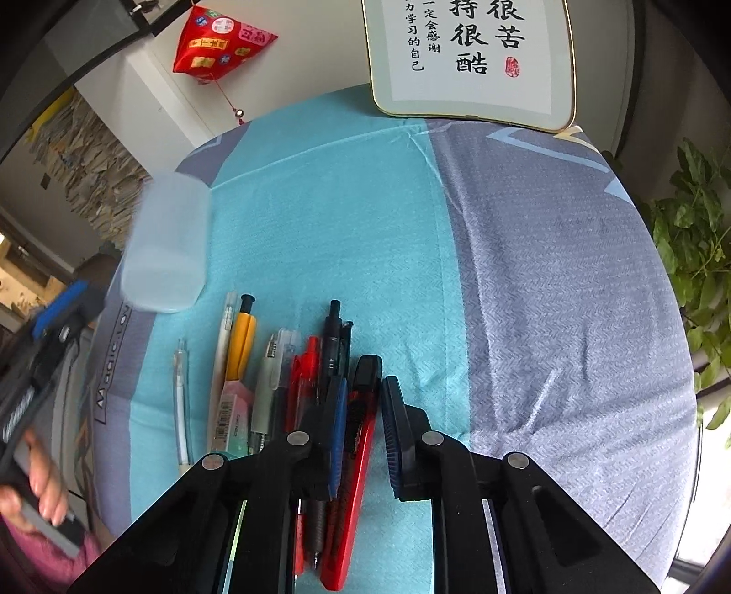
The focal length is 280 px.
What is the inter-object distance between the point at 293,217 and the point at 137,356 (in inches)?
7.57

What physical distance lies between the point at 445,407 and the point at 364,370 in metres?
0.041

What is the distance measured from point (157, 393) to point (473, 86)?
1.202 ft

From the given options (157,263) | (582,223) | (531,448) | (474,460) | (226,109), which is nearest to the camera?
(474,460)

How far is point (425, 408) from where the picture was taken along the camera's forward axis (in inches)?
4.67

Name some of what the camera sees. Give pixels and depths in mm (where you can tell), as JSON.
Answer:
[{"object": "pink eraser", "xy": [229, 416], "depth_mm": 122}, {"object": "cup", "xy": [165, 242]}, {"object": "red utility knife", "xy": [353, 489], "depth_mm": 103}, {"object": "potted plant", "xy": [695, 238]}]

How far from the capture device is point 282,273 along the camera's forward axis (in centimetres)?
17.9

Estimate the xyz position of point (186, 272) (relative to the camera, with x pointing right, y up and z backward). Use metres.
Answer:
(-0.132, 0.030, -0.180)

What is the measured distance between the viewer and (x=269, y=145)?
27.9 cm

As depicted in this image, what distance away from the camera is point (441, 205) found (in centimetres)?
16.6

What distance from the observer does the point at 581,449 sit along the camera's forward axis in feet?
0.283

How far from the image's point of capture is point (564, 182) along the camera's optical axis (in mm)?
146

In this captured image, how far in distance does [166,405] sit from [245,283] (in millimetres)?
111

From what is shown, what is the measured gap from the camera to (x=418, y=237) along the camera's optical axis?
16.0 centimetres

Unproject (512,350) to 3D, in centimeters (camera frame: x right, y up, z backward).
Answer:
(7.0, -1.8, -11.8)

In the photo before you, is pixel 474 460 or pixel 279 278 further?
pixel 279 278

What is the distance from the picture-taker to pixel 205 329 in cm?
18.0

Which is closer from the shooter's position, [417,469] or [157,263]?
[417,469]
